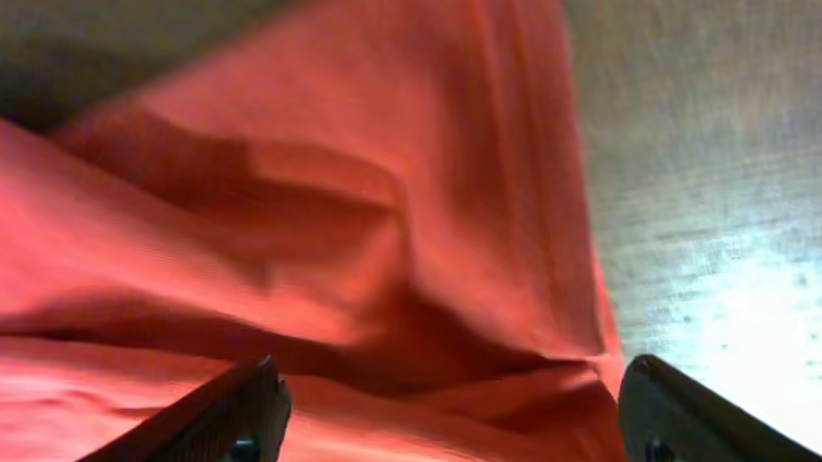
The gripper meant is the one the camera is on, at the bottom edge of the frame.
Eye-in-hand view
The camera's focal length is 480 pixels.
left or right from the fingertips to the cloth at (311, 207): Left
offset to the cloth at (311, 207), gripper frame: Left 36 mm, up 33 mm and forward 47 mm
